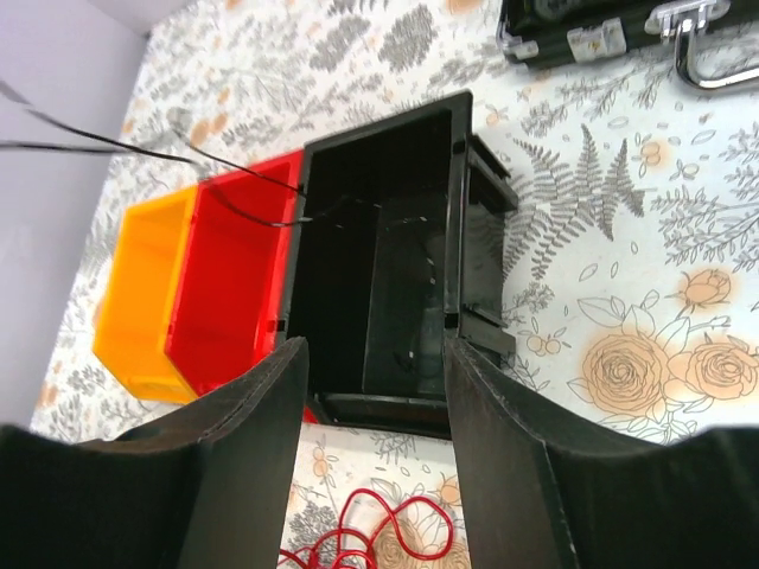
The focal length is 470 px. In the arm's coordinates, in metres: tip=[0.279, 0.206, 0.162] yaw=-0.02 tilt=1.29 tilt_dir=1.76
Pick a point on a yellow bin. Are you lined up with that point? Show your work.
Yellow bin: at (138, 302)
Spot straight below the gripper: (531, 397)
Gap right in the image ≈ -0.346 m
Gap up in the image ≈ 0.107 m
Image right, in the arm's axes = (cos(yaw), sin(yaw)) = (cos(-0.02), sin(-0.02)) = (1.000, -0.020)
Image up, in the arm's axes = (-sin(yaw), cos(yaw)) = (0.020, 1.000)
Move = gap right × image right + gap up × image up = -0.346 × (1.000, -0.020) + 0.107 × (0.020, 1.000) = (-0.344, 0.114) m
Goal = tip + move = (0.279, 0.206) + (-0.344, 0.114) = (-0.065, 0.320) m
Distance to move = √((-0.344)² + 0.114²) = 0.362 m
Lined up (within 0.02 m)? 0.362 ≥ 0.02, so no
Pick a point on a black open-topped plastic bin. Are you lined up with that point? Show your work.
Black open-topped plastic bin: at (396, 273)
Spot straight below the gripper: (531, 397)
Gap right in the image ≈ -0.085 m
Gap up in the image ≈ 0.092 m
Image right, in the arm's axes = (cos(yaw), sin(yaw)) = (cos(-0.02), sin(-0.02)) = (1.000, -0.020)
Image up, in the arm's axes = (-sin(yaw), cos(yaw)) = (0.020, 1.000)
Move = gap right × image right + gap up × image up = -0.085 × (1.000, -0.020) + 0.092 × (0.020, 1.000) = (-0.083, 0.094) m
Goal = tip + move = (0.279, 0.206) + (-0.083, 0.094) = (0.196, 0.300) m
Distance to move = √((-0.083)² + 0.094²) = 0.125 m
Lined up (within 0.02 m)? 0.125 ≥ 0.02, so no
